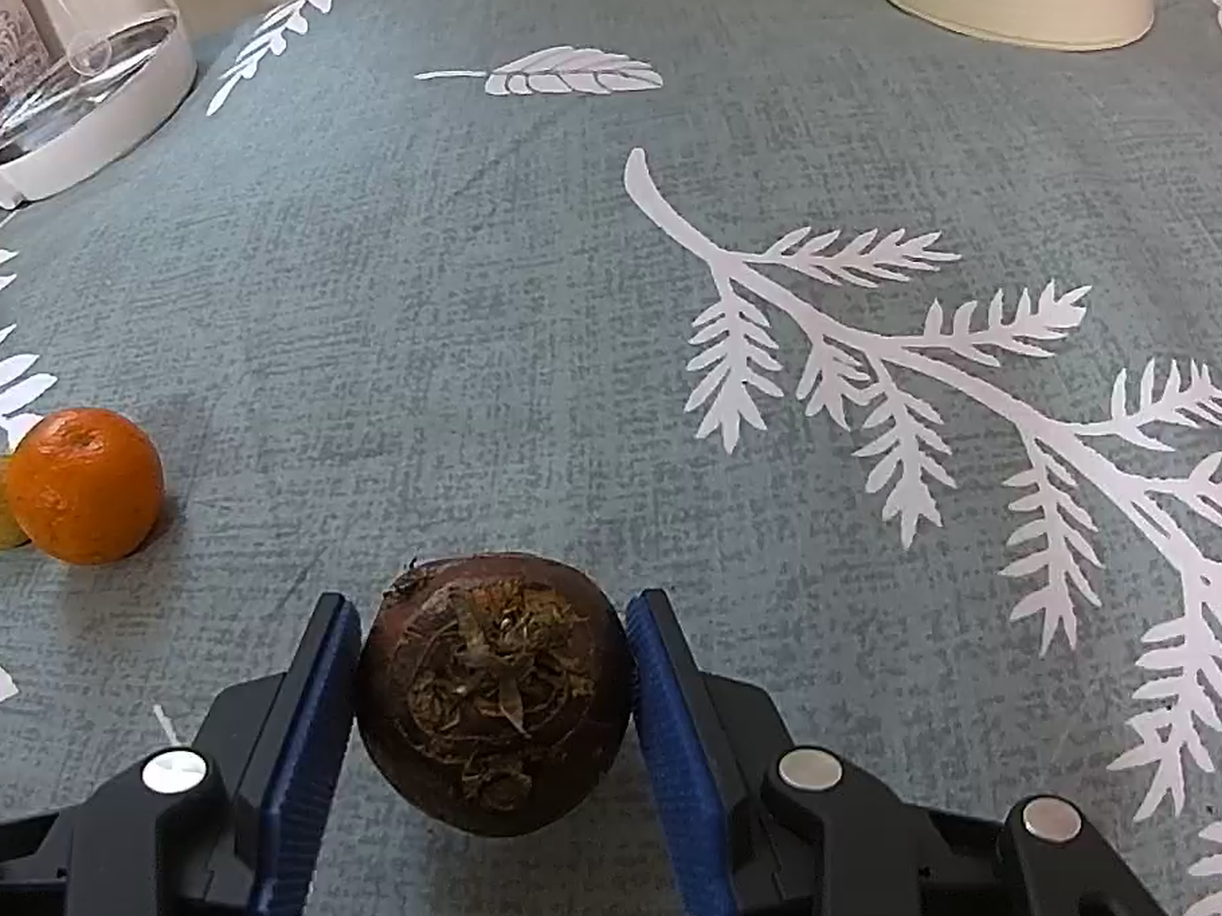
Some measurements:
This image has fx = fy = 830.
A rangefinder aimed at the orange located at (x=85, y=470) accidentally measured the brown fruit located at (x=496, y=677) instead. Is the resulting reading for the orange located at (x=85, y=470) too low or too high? too low
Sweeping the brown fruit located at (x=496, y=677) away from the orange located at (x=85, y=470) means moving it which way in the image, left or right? right
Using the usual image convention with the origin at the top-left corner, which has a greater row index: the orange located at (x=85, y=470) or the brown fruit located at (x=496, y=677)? the brown fruit
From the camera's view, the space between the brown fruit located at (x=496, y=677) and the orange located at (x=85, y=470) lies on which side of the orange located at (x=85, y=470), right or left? right
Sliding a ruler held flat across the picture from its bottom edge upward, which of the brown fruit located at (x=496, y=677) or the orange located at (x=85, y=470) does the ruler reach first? the brown fruit
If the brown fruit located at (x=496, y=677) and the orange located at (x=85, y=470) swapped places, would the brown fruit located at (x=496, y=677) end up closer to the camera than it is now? no
